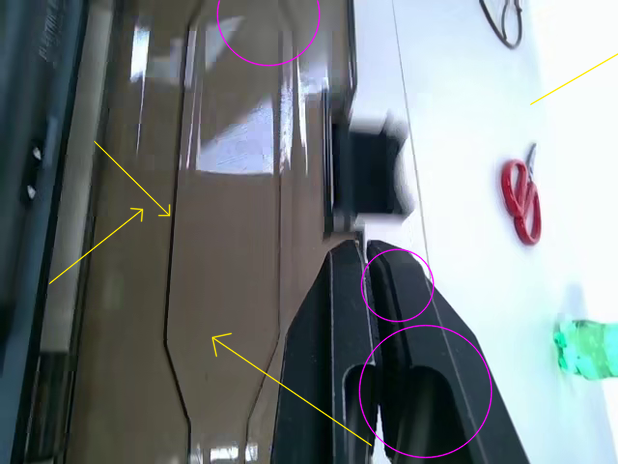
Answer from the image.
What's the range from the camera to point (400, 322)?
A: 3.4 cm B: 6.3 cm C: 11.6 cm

B

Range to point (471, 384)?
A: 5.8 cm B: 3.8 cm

A

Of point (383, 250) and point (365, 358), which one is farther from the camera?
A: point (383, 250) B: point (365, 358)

A

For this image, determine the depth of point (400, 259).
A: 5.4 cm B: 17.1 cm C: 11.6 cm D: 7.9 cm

D

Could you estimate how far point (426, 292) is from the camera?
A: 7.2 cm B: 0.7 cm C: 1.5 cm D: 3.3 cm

A

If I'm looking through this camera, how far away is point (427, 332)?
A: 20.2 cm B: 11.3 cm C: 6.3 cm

C

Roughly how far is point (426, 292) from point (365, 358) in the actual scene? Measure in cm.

2.1 cm.

